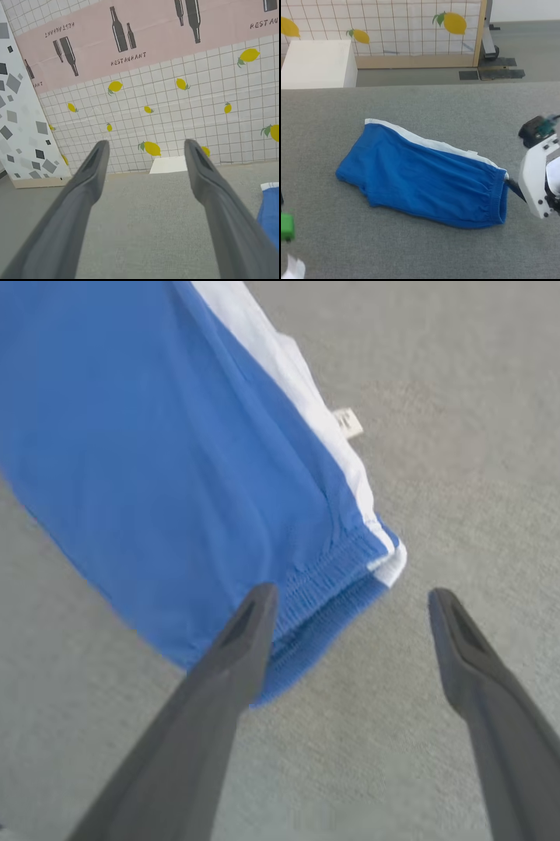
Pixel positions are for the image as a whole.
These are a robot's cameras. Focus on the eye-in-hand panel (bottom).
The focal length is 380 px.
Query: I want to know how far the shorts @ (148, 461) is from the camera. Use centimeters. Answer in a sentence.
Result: From the lens, the shorts @ (148, 461) is about 20.6 cm away.
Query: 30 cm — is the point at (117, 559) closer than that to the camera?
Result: Yep.
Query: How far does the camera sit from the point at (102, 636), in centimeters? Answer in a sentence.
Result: The distance from the camera to the point at (102, 636) is 21.4 cm.
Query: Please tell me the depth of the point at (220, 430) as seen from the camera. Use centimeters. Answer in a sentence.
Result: The depth of the point at (220, 430) is 19.5 cm.
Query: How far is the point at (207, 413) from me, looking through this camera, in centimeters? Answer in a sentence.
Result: The distance from the camera to the point at (207, 413) is 19.9 cm.
